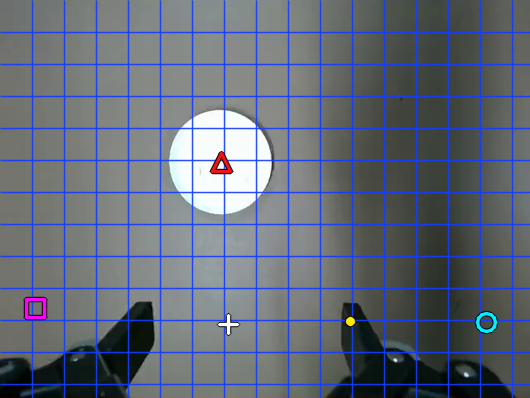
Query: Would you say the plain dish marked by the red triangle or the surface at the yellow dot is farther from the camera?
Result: the plain dish marked by the red triangle
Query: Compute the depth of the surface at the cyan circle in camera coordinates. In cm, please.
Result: about 60.4 centimeters
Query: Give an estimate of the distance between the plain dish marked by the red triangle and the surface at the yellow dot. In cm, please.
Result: about 49.6 centimeters
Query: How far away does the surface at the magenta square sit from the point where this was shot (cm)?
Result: about 64.4 centimeters
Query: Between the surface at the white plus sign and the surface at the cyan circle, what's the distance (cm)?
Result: about 49.3 centimeters
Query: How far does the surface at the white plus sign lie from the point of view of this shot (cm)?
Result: about 62.8 centimeters
